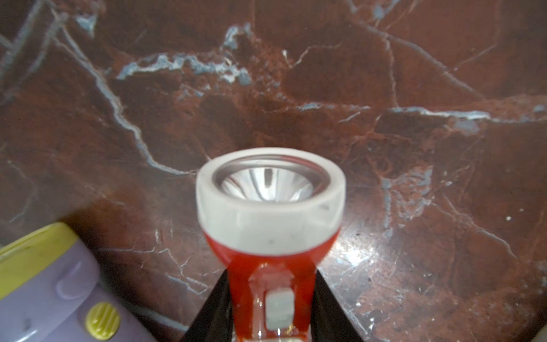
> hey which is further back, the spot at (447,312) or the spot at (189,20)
The spot at (447,312).
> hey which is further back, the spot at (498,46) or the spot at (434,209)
The spot at (434,209).
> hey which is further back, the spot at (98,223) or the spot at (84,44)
The spot at (98,223).
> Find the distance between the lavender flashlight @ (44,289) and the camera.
3.3 in.
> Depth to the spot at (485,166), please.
3.5 in.
